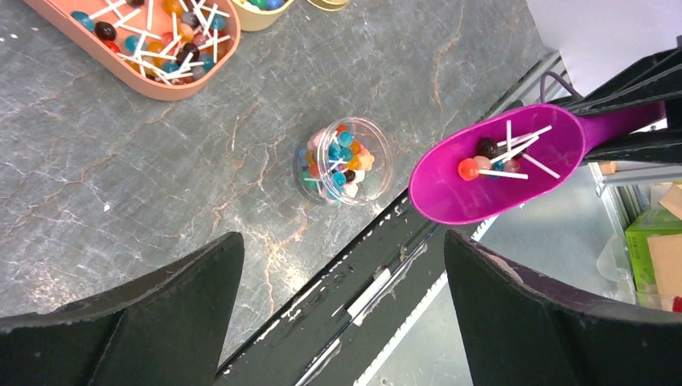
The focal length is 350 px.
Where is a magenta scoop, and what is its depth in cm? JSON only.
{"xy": [455, 201], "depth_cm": 21.0}
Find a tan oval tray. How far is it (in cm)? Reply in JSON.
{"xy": [164, 90], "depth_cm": 25.9}
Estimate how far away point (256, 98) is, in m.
0.334
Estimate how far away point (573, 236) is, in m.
0.651
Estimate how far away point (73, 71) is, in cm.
25.7
